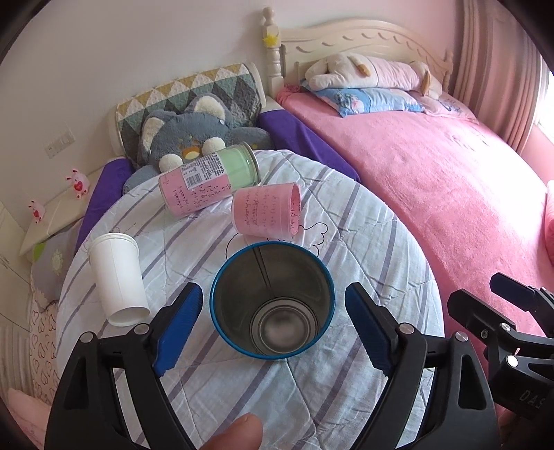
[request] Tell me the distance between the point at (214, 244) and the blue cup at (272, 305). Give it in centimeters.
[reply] About 14.8 cm
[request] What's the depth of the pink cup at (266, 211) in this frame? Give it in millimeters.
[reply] About 221 mm
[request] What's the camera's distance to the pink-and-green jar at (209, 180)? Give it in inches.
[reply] About 10.2 in
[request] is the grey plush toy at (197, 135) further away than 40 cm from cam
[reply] Yes
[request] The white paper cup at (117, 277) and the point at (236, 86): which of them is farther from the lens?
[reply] The point at (236, 86)
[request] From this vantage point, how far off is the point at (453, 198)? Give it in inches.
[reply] About 18.4 in
